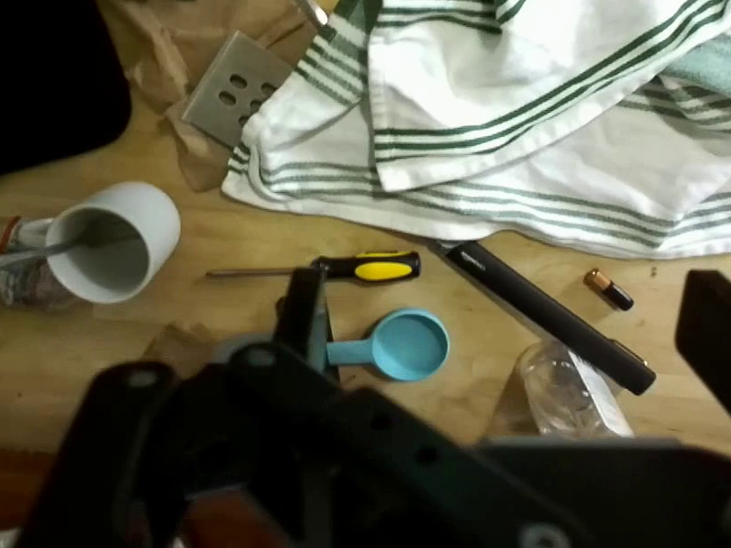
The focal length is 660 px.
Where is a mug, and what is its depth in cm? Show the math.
Position in the image: (104, 274)
Edges: (55, 278), (177, 210)
Size in the image = sqrt((177 - 55)**2 + (278 - 210)**2) = 140 px
Physical size ~ 10.7 cm
Distance = focal length * physical size / size in the image = 660 * 10.7 / 140 = 50.4 cm
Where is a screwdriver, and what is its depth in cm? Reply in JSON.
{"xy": [372, 267], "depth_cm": 57.7}
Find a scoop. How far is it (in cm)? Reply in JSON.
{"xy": [404, 348], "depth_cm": 61.1}
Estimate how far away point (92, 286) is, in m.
0.521
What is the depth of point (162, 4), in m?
0.531
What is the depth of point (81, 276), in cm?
52.1
